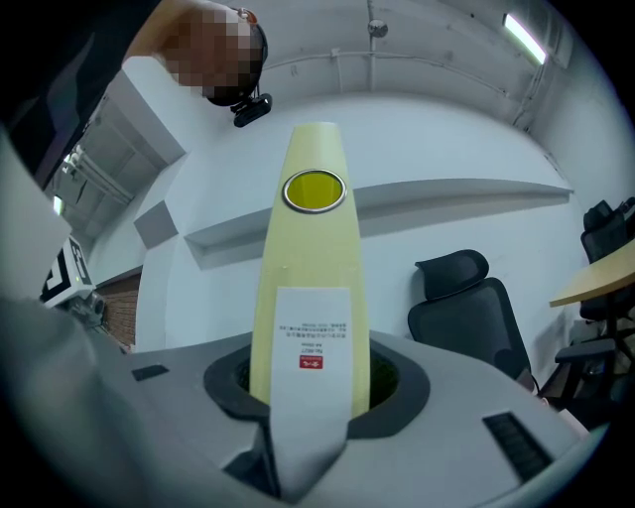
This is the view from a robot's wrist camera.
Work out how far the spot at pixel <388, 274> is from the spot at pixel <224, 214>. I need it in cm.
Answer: about 79.8 centimeters
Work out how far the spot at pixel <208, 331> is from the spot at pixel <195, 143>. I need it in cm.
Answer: about 131.5 centimeters
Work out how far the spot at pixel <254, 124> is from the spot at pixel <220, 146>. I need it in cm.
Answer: about 32.7 centimeters
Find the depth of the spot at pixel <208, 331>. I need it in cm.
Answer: about 60.8 centimeters
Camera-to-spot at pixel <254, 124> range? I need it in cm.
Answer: about 94.4 centimeters
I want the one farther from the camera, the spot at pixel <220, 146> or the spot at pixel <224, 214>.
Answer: the spot at pixel <220, 146>
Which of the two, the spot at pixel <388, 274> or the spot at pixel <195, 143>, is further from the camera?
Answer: the spot at pixel <195, 143>
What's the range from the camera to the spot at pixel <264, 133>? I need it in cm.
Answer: about 85.3 centimeters
